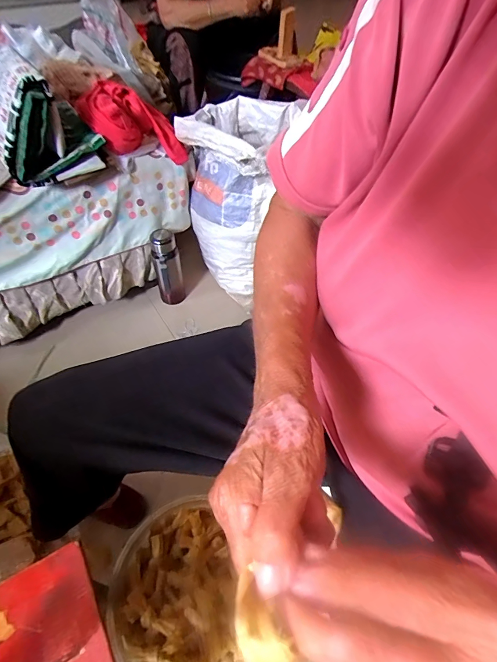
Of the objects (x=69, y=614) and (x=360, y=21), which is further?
(x=69, y=614)

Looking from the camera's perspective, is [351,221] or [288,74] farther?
[288,74]

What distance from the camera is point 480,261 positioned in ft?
0.687

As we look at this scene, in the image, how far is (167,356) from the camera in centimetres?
42.7

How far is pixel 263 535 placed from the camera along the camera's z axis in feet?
0.552

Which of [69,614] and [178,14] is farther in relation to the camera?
[178,14]

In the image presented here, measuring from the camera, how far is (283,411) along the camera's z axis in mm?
216

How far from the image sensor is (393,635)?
0.133 metres

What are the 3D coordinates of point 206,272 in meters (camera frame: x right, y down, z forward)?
(-0.129, -0.184, 1.172)

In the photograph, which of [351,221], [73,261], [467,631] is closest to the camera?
[467,631]

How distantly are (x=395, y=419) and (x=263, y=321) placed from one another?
0.411ft

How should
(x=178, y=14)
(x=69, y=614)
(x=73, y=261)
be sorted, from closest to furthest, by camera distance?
1. (x=69, y=614)
2. (x=73, y=261)
3. (x=178, y=14)

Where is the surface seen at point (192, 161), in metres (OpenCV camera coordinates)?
(-0.142, -0.430, 0.952)

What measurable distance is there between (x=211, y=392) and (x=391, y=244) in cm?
24.0

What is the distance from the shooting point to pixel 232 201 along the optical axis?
0.927m

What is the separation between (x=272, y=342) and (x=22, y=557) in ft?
1.002

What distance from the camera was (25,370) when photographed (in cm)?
98.6

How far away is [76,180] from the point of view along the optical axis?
79.7 centimetres

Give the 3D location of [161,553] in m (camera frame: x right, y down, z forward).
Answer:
(-0.126, 0.320, 0.541)

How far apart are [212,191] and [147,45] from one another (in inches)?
34.76

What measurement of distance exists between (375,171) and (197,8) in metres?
1.379

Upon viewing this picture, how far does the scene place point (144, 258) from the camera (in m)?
1.030

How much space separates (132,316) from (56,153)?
496 millimetres
